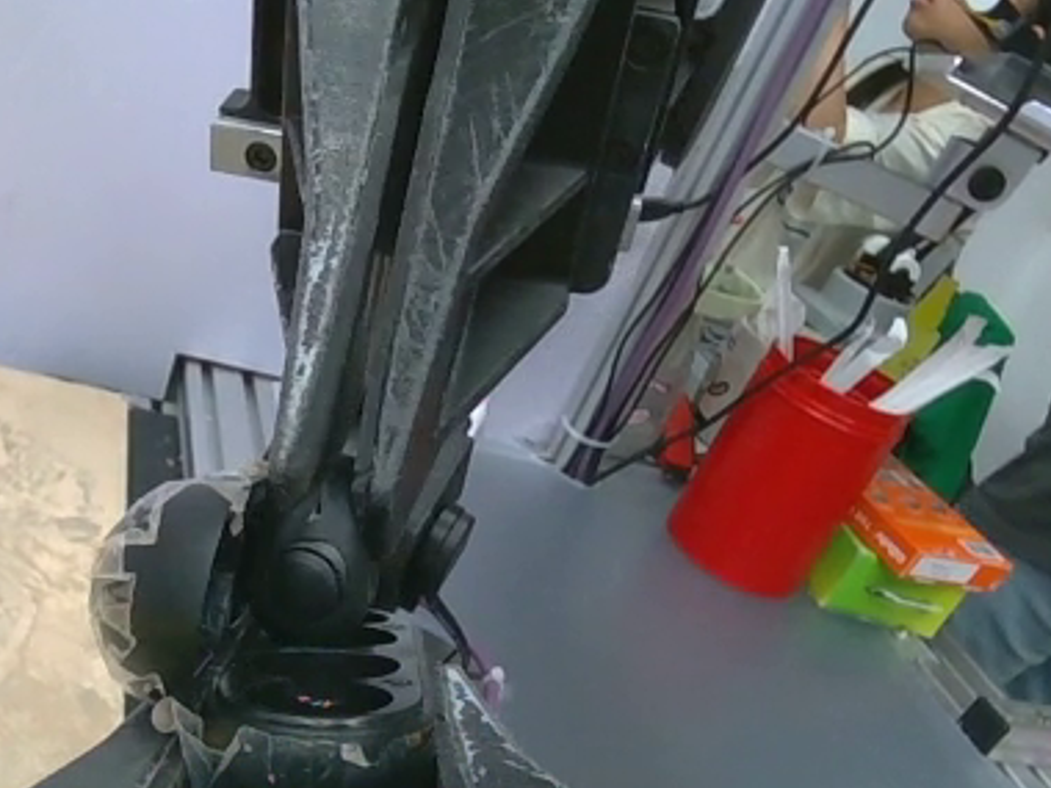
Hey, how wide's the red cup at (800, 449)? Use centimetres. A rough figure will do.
About 10 cm.
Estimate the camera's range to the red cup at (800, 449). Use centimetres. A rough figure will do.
Its depth is about 70 cm.
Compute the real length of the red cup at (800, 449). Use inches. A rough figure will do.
Maybe 6 in.
